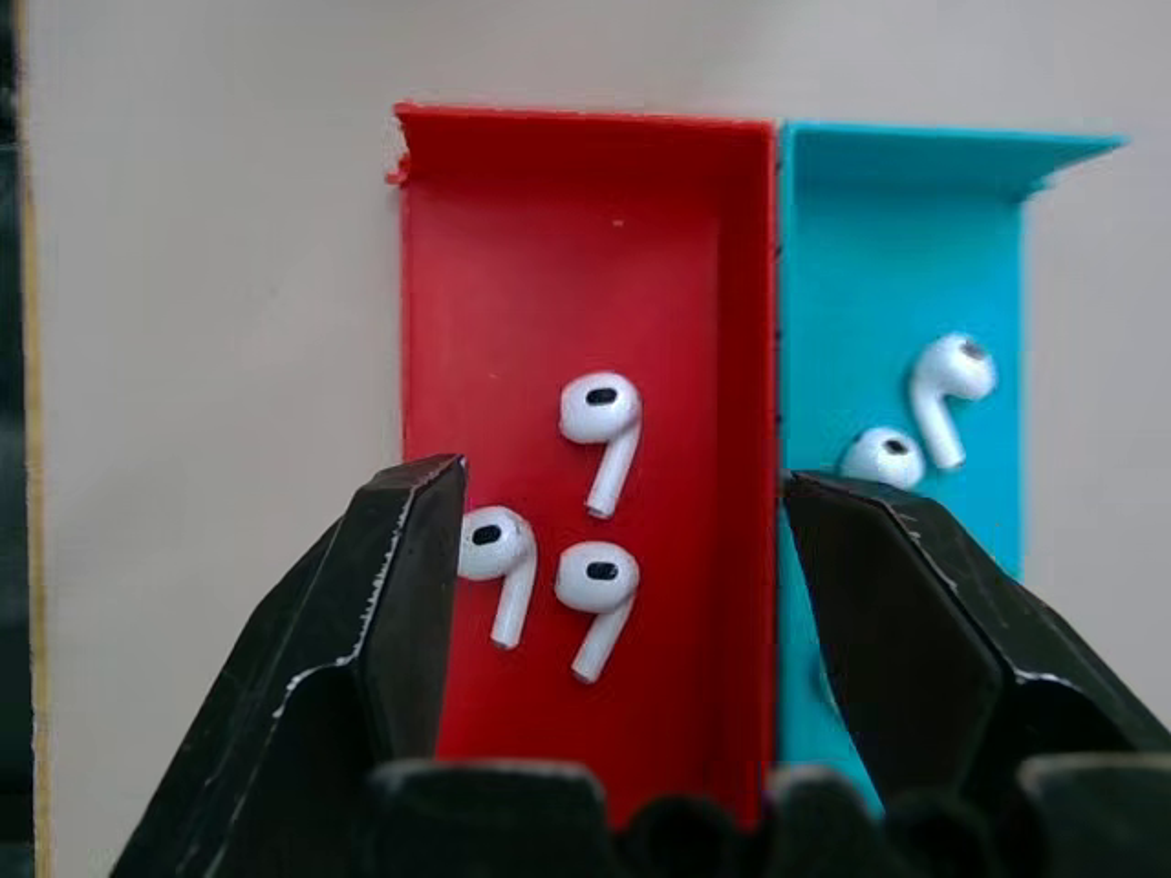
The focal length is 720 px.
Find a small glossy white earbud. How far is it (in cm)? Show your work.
Location: (599, 403)
Endpoints: (601, 374), (601, 516)
Size in pixels = 516 - 374 = 142 px
True size ≈ 2.8 cm
Distance from the camera = focal length * true size / size in pixels = 720 * 2.8 / 142 = 14.2 cm
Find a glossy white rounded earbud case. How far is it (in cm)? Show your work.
Location: (954, 366)
Endpoints: (925, 444), (971, 336)
Size in pixels = sqrt((971 - 925)^2 + (444 - 336)^2) = 117 px
True size ≈ 2.5 cm
Distance from the camera = focal length * true size / size in pixels = 720 * 2.5 / 117 = 15.4 cm
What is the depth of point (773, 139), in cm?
12.7
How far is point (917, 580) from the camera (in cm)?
7.0
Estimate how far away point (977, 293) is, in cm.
15.8
